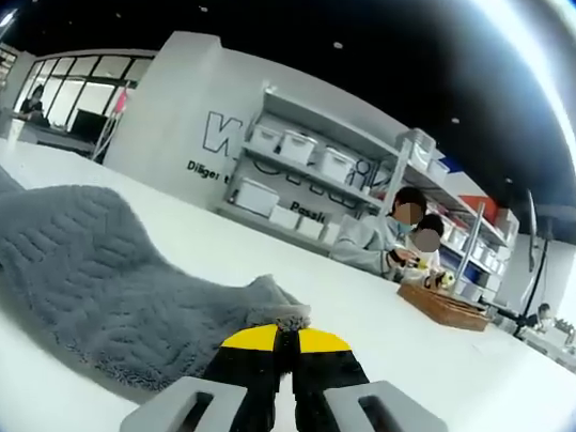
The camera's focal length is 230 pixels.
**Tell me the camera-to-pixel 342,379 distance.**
I'd estimate 6cm.

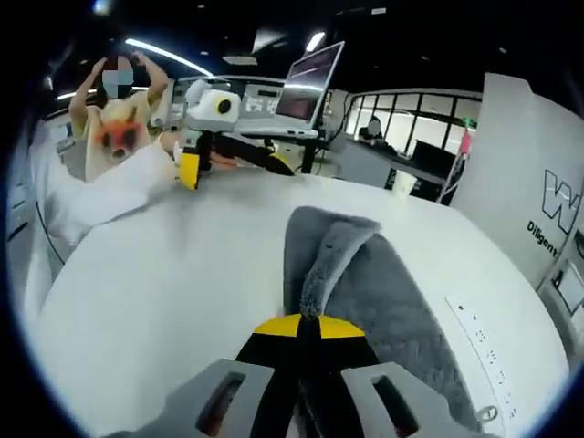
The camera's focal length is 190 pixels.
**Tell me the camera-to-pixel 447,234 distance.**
I'd estimate 42cm.

